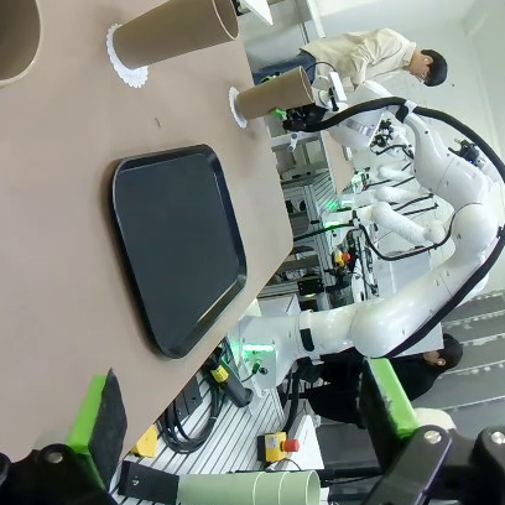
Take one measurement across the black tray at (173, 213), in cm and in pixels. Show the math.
Physical size ≈ 26.3 cm
Edge pixels: (156, 153), (205, 331)
Apparent size = √((205 − 156)² + (331 − 153)²) = 185 px
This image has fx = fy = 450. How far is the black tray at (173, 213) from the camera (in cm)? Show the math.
Depth = focal length × physical size / apparent size = 450 × 26.3 / 185 = 64.0 cm
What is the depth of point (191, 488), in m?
0.71
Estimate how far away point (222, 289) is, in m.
0.73
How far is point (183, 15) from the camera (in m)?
0.52
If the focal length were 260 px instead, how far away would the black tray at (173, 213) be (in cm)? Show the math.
Depth = focal length × physical size / apparent size = 260 × 26.3 / 185 = 37.0 cm
